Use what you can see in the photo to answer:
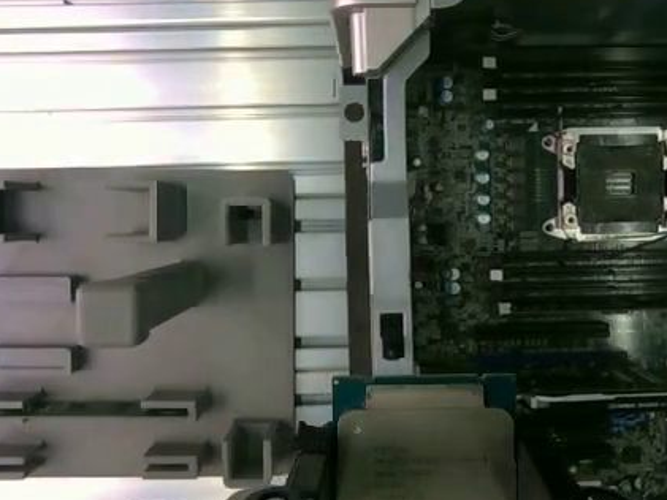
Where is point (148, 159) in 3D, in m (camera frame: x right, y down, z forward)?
(-0.125, -0.062, 0.435)

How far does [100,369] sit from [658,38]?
0.428 meters

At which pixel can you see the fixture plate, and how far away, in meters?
(57,230), 0.436 meters

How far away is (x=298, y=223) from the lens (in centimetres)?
43.2

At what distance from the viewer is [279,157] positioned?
0.430 meters

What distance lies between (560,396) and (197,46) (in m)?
0.322

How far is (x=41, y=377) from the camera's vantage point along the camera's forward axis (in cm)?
44.3

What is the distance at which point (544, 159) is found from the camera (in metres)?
0.400

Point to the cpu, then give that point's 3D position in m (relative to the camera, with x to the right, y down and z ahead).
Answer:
(425, 473), at (0.021, 0.052, 0.146)

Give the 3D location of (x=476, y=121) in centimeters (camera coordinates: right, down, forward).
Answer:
(9.4, -8.5, 40.1)

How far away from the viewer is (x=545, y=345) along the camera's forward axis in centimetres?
40.7

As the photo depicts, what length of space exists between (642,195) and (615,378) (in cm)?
12.2

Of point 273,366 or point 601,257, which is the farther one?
point 273,366

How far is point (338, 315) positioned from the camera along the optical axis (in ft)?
1.426

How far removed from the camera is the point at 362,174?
402mm

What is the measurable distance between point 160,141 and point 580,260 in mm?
293

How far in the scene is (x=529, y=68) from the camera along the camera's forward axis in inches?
15.54

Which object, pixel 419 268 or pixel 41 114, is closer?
pixel 419 268

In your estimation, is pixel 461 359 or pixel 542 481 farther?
pixel 461 359
